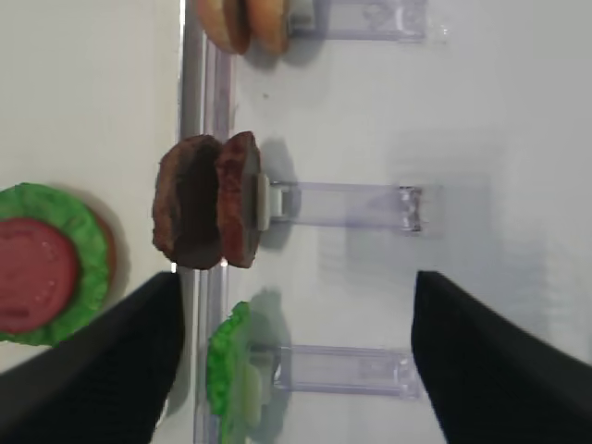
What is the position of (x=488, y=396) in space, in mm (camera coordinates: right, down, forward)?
(33, 33, 79)

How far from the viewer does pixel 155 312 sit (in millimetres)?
100

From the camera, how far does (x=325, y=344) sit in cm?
34.7

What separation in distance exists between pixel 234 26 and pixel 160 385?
231mm

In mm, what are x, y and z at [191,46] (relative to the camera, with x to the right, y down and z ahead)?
(-82, -124, 350)

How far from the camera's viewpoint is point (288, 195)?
0.346 metres

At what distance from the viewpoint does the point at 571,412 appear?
0.058 m

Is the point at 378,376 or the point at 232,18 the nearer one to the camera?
the point at 232,18

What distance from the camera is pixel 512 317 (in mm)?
340

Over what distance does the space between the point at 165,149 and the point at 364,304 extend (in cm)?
19.6

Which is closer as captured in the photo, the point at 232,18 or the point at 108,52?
the point at 232,18

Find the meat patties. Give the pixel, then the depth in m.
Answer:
[204,203], 0.298 m

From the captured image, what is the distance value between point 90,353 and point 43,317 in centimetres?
28.9

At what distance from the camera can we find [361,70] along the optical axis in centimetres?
34.7

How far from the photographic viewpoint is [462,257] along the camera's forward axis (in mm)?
342

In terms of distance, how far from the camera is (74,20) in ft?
1.171

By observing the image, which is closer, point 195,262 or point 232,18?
point 232,18

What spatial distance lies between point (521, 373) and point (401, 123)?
0.291 m
